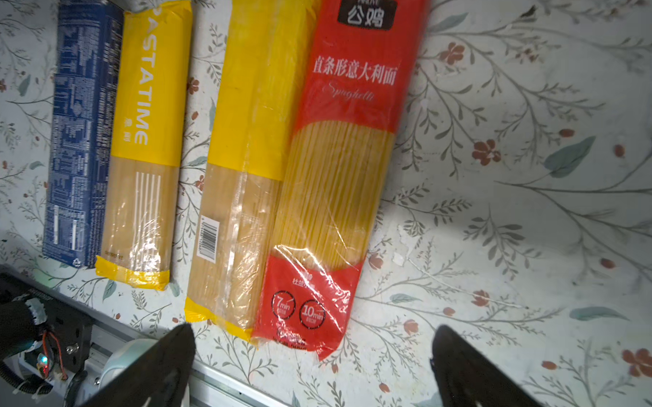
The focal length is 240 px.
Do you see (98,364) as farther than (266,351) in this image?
Yes

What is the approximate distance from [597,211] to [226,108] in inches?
11.34

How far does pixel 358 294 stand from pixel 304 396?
0.360ft

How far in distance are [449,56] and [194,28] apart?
0.246 metres

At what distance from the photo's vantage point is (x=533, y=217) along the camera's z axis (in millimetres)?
185

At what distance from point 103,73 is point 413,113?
312 millimetres

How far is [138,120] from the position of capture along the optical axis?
229 millimetres

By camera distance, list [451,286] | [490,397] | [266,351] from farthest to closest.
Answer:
[266,351] → [451,286] → [490,397]

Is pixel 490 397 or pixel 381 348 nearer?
pixel 490 397

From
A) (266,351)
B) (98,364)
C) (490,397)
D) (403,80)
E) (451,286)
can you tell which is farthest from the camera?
(98,364)

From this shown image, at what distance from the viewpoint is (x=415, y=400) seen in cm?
20.9

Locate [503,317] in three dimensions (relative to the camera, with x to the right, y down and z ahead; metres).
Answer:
(0.133, 0.081, 0.192)

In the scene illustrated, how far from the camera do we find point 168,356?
0.251 feet

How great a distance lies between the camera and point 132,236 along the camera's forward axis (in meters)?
0.242

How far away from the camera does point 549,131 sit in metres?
0.180

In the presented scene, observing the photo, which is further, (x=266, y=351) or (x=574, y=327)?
(x=266, y=351)

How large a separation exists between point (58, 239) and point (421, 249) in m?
0.382

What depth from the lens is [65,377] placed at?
0.298 m

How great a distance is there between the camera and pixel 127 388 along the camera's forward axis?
0.062 meters

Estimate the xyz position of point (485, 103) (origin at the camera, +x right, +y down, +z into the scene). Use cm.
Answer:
(11.9, -7.0, 18.8)

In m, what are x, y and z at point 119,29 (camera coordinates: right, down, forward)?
(-0.220, -0.174, 0.245)

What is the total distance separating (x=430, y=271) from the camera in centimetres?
20.2

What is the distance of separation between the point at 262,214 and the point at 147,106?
0.156 meters
